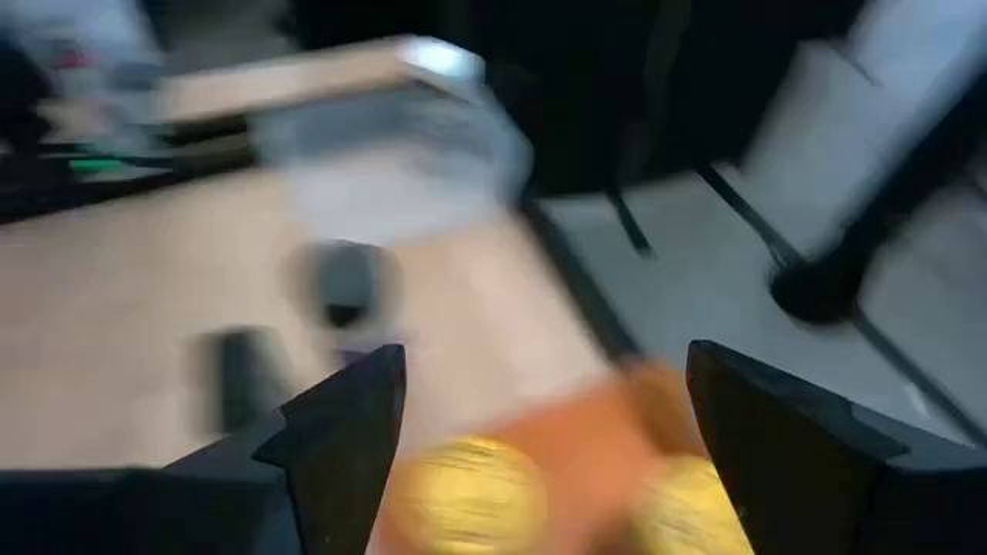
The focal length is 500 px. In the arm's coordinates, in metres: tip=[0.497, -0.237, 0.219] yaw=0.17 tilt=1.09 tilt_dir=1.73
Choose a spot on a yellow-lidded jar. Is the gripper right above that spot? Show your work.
Yellow-lidded jar: at (474, 494)
Spot straight below the gripper: (517, 513)
Gap right in the image ≈ -0.017 m
Gap up in the image ≈ 0.007 m
Image right, in the arm's axes = (cos(yaw), sin(yaw)) = (cos(0.17), sin(0.17)) = (0.986, 0.169)
Image up, in the arm's axes = (-sin(yaw), cos(yaw)) = (-0.169, 0.986)
Move = gap right × image right + gap up × image up = -0.017 × (0.986, 0.169) + 0.007 × (-0.169, 0.986) = (-0.018, 0.004) m
New position = tip + move = (0.497, -0.237) + (-0.018, 0.004) = (0.479, -0.233) m
Length of the move = √((-0.018)² + 0.004²) = 0.018 m
Lined up (within 0.02 m)? 0.018 < 0.02, so yes
